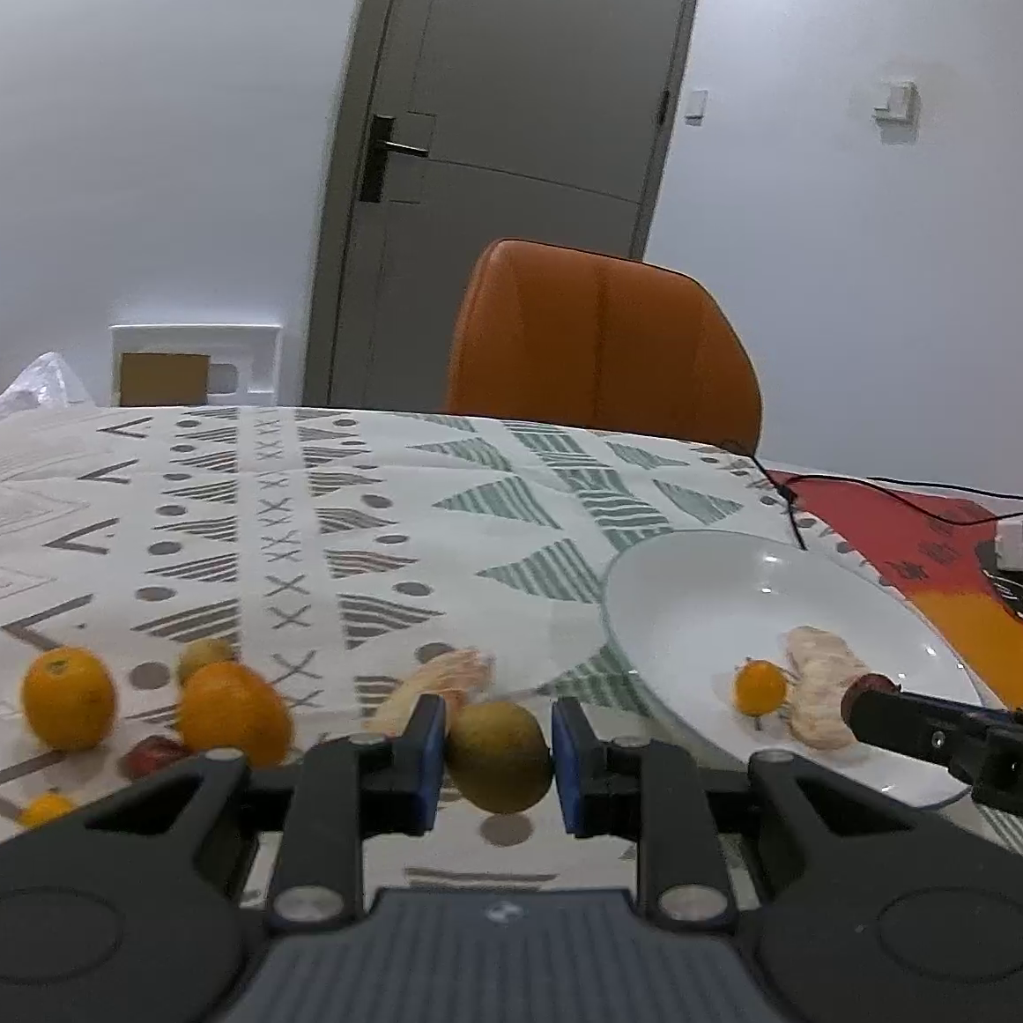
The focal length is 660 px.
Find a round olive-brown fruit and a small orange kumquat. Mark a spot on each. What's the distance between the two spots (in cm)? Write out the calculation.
Round olive-brown fruit: pixel (500, 756), depth ≈ 12.8 cm
Small orange kumquat: pixel (759, 687), depth ≈ 27.6 cm
Gap across the image ≈ 11.8 cm
Depth gap = 27.6 - 12.8 = 14.8 cm
Distance = sqrt(gap across the image^2 + depth gap^2) = sqrt(11.8^2 + 14.8^2) = 18.9 cm
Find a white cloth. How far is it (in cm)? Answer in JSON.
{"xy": [349, 534], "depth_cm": 35.9}
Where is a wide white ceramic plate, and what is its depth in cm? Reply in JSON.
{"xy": [694, 585], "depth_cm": 34.6}
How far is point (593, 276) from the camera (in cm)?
84.1
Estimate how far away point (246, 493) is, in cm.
38.0
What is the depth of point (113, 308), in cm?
139.3
